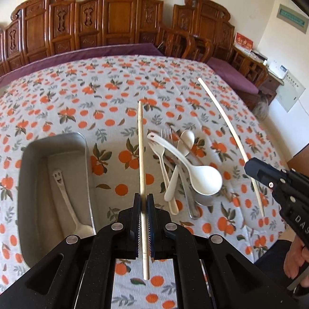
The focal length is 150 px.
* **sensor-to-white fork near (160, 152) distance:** 262 mm
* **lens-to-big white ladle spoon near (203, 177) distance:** 260 mm
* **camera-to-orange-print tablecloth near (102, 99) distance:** 340 mm
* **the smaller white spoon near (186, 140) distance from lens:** 294 mm
